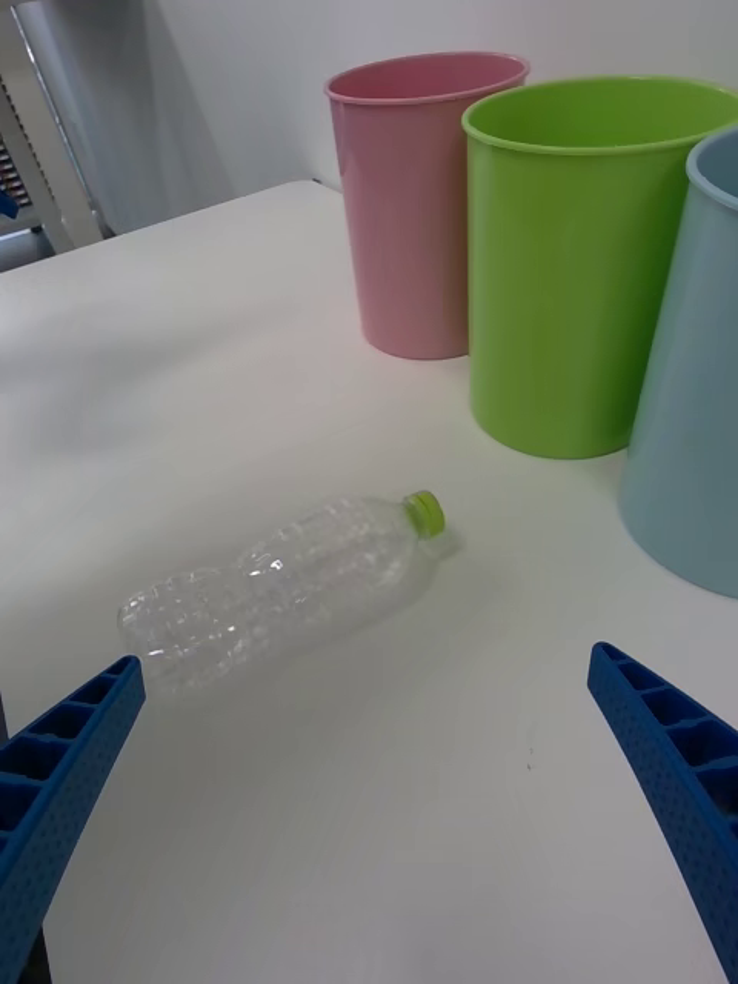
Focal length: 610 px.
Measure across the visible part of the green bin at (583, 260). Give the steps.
True size: about 26.5 cm
Edges: (600, 79), (600, 455)
Size in the image = 455 - 79 = 376 px
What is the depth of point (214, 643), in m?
0.355
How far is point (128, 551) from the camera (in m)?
0.448
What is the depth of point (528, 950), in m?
0.259
